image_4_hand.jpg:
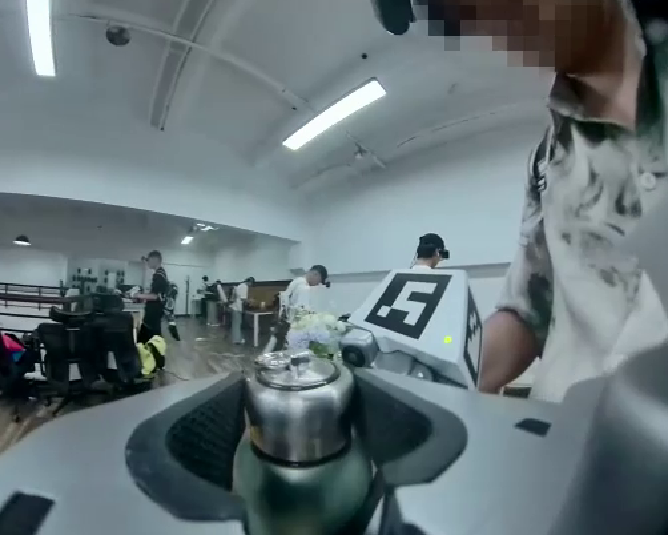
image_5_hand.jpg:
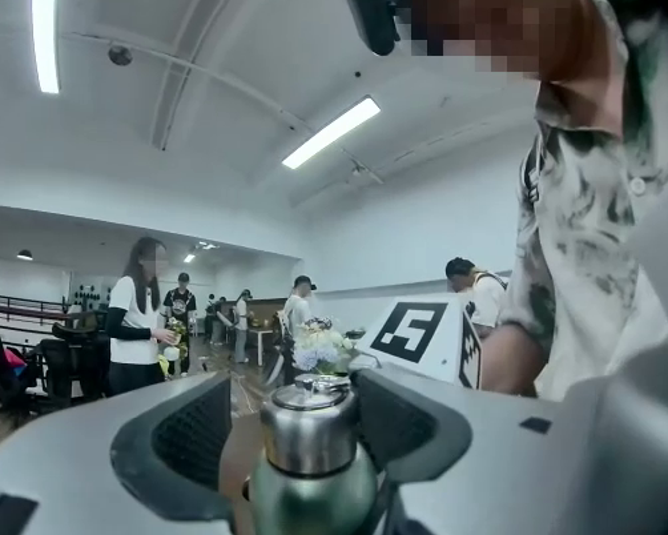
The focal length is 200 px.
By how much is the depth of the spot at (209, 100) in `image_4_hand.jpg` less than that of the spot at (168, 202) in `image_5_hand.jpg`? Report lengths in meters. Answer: 0.37 m.
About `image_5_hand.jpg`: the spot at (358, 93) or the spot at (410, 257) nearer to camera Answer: The spot at (358, 93).
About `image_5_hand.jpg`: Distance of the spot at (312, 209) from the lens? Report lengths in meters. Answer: About 4.34 m.
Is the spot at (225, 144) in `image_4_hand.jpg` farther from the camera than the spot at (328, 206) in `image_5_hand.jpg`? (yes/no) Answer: No.
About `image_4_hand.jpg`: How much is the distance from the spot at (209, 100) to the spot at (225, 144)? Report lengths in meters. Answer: About 0.95 m.
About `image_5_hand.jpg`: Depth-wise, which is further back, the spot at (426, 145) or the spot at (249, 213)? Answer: The spot at (249, 213).
